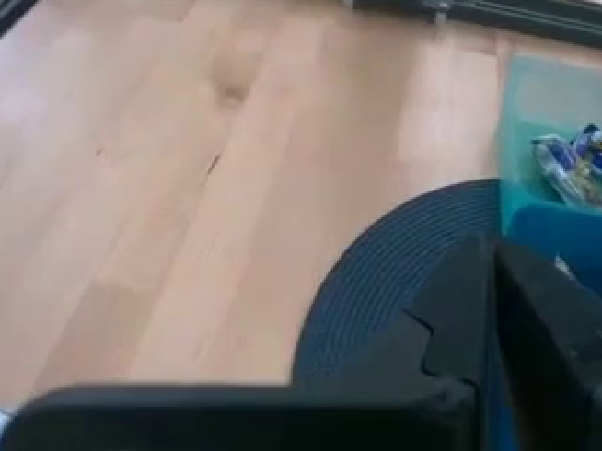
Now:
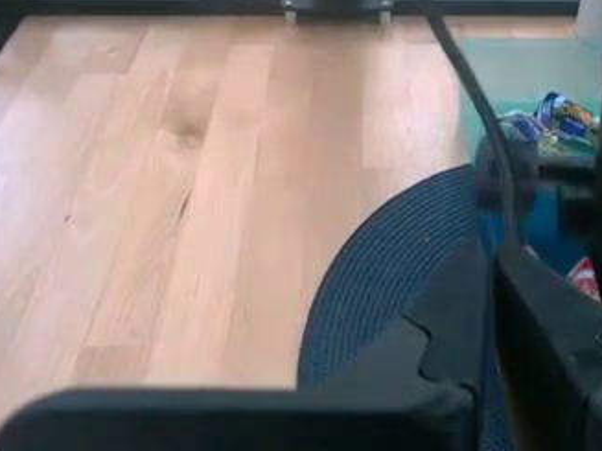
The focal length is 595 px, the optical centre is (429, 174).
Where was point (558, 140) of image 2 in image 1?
[590, 173]
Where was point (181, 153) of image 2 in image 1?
[219, 111]
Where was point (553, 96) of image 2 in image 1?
[592, 129]
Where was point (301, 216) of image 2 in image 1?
[325, 195]
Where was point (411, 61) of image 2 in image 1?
[458, 66]
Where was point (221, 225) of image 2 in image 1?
[247, 189]
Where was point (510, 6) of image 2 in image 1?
[565, 31]
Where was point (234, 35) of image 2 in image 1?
[290, 7]
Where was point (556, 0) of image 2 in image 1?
out of view
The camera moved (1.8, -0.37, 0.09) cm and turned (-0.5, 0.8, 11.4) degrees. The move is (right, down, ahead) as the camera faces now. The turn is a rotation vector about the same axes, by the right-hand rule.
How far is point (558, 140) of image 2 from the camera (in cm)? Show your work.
In image 1: (590, 173)
Lens distortion: small
Without the rotation = (590, 173) rotated by (0.5, -0.8, -11.4) degrees = (577, 137)
Shift in x = 577 - 558 = 19 px
Pixels from centre = 577 - 429 = 148 px
Depth = (focal length * move right - pixels from centre * move ahead) / shift = (595 * 1.8 - 148 * 0.09) / 19 = (1071 - 13.32) / 19 = 1057.68 / 19 = 55.7 cm
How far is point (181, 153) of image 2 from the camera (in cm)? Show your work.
In image 1: (219, 111)
Lens distortion: small
Without the rotation = (219, 111) rotated by (0.5, -0.8, -11.4) degrees = (201, 149)
Shift in x = 201 - 181 = 20 px
Pixels from centre = 201 - 429 = -228 px
Depth = (focal length * move right - pixels from centre * move ahead) / shift = (595 * 1.8 - (-228) * 0.09) / 20 = (1071 - (-20.52)) / 20 = 1091.52 / 20 = 54.6 cm
